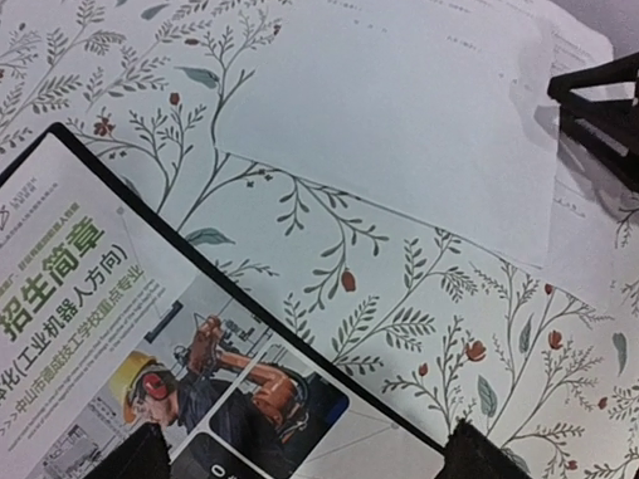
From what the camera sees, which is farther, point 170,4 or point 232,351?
point 170,4

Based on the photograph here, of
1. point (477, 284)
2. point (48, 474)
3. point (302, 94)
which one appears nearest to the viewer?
point (48, 474)

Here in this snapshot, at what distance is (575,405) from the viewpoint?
0.212 meters

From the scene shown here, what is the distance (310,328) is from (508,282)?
0.118 metres

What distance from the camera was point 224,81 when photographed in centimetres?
25.1

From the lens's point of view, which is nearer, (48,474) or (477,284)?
(48,474)

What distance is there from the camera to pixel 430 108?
0.264 metres

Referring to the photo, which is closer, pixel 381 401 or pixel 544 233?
pixel 381 401

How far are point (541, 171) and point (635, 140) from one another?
0.248ft

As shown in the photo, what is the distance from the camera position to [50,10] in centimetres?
25.8

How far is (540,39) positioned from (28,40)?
1.367ft

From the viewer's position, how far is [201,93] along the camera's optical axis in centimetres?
24.6

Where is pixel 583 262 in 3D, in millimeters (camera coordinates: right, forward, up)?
(171, 243, -16)

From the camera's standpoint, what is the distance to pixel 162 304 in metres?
0.200

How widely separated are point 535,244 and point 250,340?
176 millimetres

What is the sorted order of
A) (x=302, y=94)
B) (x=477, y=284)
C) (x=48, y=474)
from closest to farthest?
(x=48, y=474) → (x=477, y=284) → (x=302, y=94)

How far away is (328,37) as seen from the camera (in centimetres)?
27.5

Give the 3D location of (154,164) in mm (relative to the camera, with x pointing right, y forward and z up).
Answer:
(-93, 227, 42)

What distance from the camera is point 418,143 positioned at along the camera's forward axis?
25.3 cm

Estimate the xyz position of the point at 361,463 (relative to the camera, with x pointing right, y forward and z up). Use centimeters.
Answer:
(2.1, 18.6, -10.7)

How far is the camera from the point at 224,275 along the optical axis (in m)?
0.211

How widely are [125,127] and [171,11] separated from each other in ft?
0.344

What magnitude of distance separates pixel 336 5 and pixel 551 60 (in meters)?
0.185
